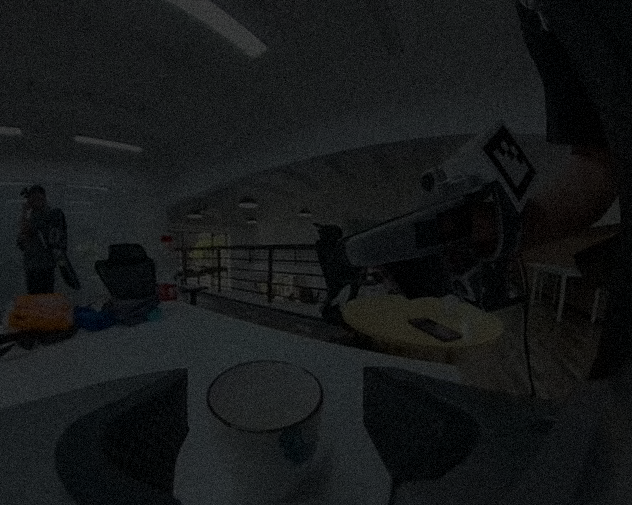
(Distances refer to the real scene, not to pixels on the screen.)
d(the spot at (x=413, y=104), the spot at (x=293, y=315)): 10 ft
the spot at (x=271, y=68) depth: 9 ft
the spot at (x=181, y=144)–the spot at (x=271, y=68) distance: 10 ft
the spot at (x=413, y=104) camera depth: 7 ft
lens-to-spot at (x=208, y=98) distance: 10 ft
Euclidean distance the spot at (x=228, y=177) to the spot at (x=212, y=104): 5 ft
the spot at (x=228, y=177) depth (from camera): 12 ft
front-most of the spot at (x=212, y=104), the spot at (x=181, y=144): the spot at (x=212, y=104)
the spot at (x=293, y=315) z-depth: 10 ft
